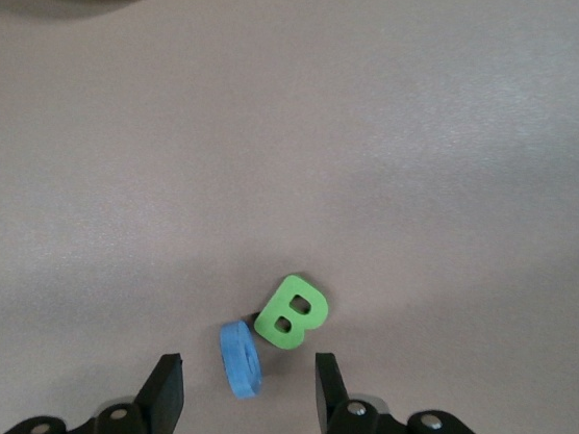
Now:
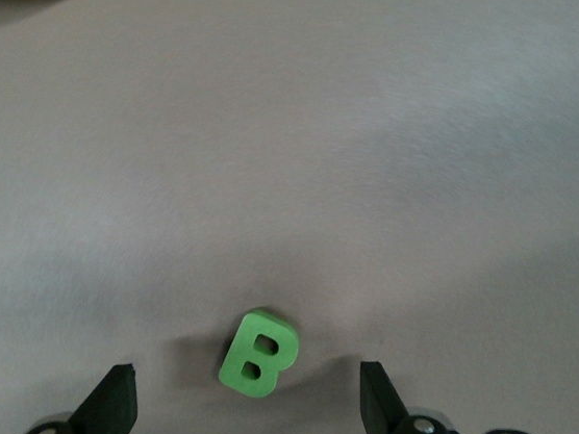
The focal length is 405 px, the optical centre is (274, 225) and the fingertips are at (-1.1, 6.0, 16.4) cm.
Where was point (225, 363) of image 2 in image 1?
[261, 316]
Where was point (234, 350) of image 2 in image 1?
[272, 304]
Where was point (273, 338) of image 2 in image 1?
[307, 300]
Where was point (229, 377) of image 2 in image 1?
[263, 327]
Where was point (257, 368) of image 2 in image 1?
[289, 324]
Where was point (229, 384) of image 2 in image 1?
[262, 334]
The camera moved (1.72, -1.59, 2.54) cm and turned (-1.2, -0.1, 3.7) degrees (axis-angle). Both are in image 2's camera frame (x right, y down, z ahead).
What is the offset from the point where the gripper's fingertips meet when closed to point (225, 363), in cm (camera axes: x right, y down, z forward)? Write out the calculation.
In image 1: (261, 316)
Lens distortion: small
Corrected for the turn = (261, 316) rotated by (1.2, 0.1, -3.7) degrees = (267, 308)
Parallax in y = 308 - 363 = -55 px
Pixels from centre = 308 - 225 = 83 px
Depth = (focal length * move down - pixels from centre * move ahead) / parallax = (405 * (-1.59) - 83 * 2.54) / (-55) = (-643.95 - 210.82) / (-55) = -854.77 / (-55) = 15.5 cm
Right of the camera = (x - centre x) * depth / focal length = (225 - 274) * 15.5 / 405 = -1.9 cm
Down from the camera = (y - centre y) * depth / focal length = (363 - 225) * 15.5 / 405 = 5.3 cm
From the fingertips = (right, down, depth) - fingertips = (-1.9, 5.3, 15.5) - (-1.1, 6.0, 16.4) = (-0.8, -0.7, -0.9) cm
Is that point where the fingertips would close? yes
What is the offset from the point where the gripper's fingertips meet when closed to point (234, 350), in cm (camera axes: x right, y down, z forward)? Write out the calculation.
In image 1: (272, 304)
Lens distortion: small
Corrected for the turn = (272, 304) rotated by (1.2, 0.1, -3.7) degrees = (278, 295)
Parallax in y = 295 - 350 = -55 px
Pixels from centre = 295 - 225 = 70 px
Depth = (focal length * move down - pixels from centre * move ahead) / parallax = (405 * (-1.59) - 70 * 2.54) / (-55) = (-643.95 - 177.8) / (-55) = -821.75 / (-55) = 14.9 cm
Right of the camera = (x - centre x) * depth / focal length = (234 - 274) * 14.9 / 405 = -1.5 cm
Down from the camera = (y - centre y) * depth / focal length = (350 - 225) * 14.9 / 405 = 4.6 cm
From the fingertips = (right, down, depth) - fingertips = (-1.5, 4.6, 14.9) - (-1.1, 6.0, 16.4) = (-0.4, -1.4, -1.5) cm
Is that point where the fingertips would close? maybe
